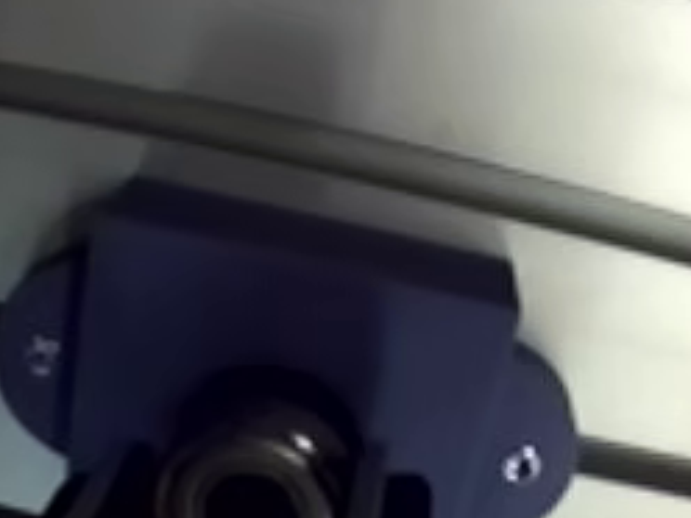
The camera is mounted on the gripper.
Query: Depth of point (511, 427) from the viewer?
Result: Around 20.2 cm.
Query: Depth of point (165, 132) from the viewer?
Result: Around 20.3 cm.
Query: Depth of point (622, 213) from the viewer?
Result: Around 20.3 cm.
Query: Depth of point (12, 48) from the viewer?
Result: Around 19.5 cm.
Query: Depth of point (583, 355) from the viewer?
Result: Around 20.6 cm.
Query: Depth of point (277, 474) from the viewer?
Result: Around 16.9 cm.
